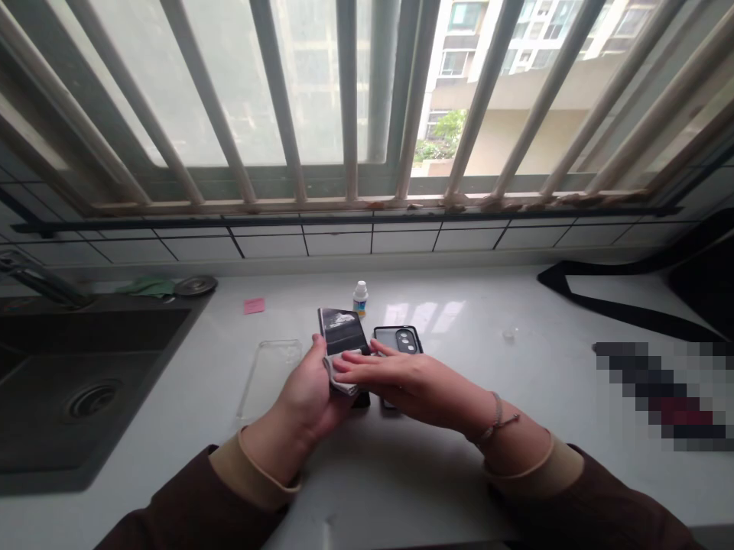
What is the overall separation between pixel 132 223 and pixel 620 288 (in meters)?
1.028

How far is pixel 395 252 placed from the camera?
1.928ft

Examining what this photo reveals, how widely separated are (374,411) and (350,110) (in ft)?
1.929

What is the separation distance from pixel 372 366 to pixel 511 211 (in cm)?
50.2

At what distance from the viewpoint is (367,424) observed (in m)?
0.324

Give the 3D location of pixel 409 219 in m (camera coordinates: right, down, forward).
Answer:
(0.089, -0.156, 0.523)

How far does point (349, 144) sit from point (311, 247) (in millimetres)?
269

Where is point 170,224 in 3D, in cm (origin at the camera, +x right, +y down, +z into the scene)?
(-39.9, -13.6, 47.7)

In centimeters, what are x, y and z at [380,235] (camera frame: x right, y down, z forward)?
(3.0, -11.7, 55.4)

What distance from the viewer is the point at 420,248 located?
58.8 centimetres

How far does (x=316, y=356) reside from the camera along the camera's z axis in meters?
0.293

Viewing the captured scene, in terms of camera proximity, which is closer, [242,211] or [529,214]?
[242,211]

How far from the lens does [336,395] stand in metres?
0.289

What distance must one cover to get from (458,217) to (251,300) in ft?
1.628

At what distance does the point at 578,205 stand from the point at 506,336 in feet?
1.317

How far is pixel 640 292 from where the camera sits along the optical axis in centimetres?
55.4

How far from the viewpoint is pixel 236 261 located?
563 millimetres

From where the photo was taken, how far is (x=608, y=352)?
412 millimetres

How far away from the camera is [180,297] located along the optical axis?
51.9 centimetres
